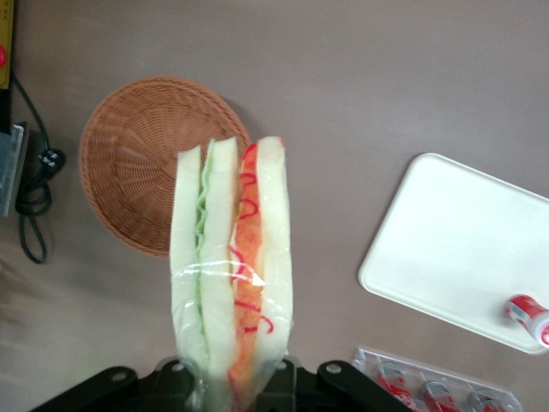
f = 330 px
Is the camera more than 250 mm away from the wrapped sandwich at (232, 275)? no
Farther one, the point at (220, 273) or the point at (95, 31)? Answer in a sentence. That's the point at (95, 31).
The point at (182, 269) and the point at (504, 118): which one is nearer to the camera? Answer in a sentence. It's the point at (182, 269).
Would you say the point at (436, 270) sits under 270 mm away from the camera? no
Find the depth of the point at (381, 206). Answer in a sentence. I'd say 574 mm.
